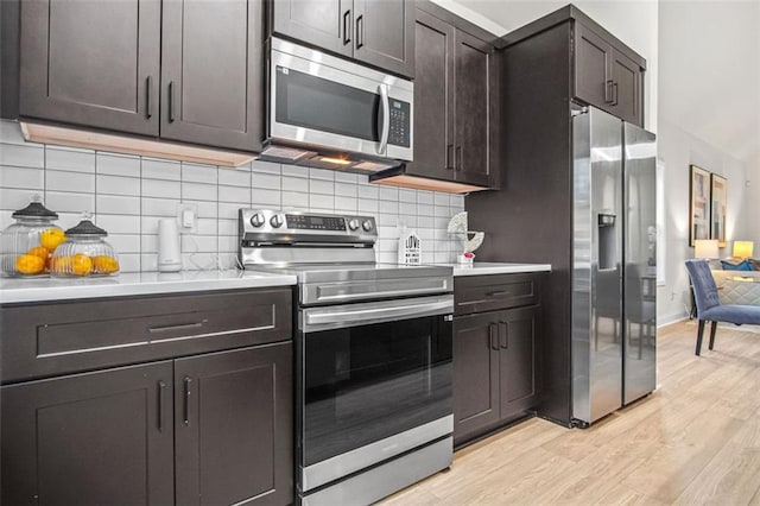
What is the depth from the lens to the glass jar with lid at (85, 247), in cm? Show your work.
Opposite edges: (49, 264), (119, 264)
Actual size parallel to the image plane ≈ 23.7 cm
Apparent size = 119 − 49 = 70 px
Focal length ≈ 440 px
Distance from the camera = focal length × actual size / apparent size = 440 × 23.7 / 70 = 149.0 cm
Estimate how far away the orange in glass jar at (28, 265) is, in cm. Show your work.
Opposite edges: (15, 264), (45, 264)
Actual size parallel to the image plane ≈ 10.0 cm
Apparent size = 45 − 15 = 30 px
Distance from the camera = focal length × actual size / apparent size = 440 × 10.0 / 30 = 146.7 cm
